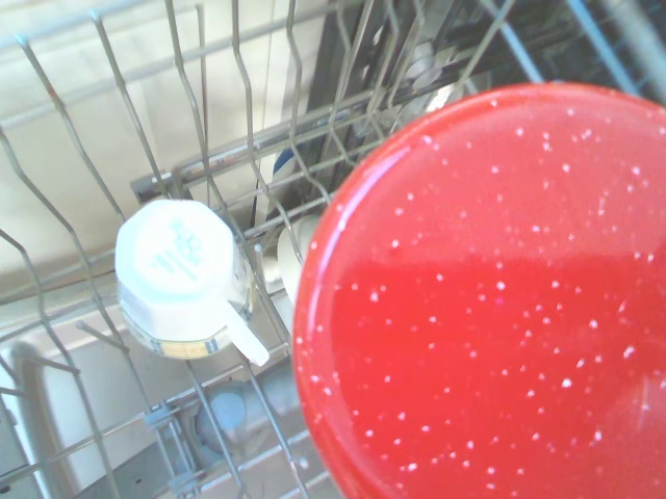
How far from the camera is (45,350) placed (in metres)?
0.645

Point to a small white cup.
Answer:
(179, 279)

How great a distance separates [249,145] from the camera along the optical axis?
17.95 inches

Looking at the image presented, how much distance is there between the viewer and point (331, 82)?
1.816 ft

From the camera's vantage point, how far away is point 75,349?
65.7cm

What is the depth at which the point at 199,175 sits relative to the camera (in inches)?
18.54

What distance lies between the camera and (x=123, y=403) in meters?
0.651

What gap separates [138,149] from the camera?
22.16 inches
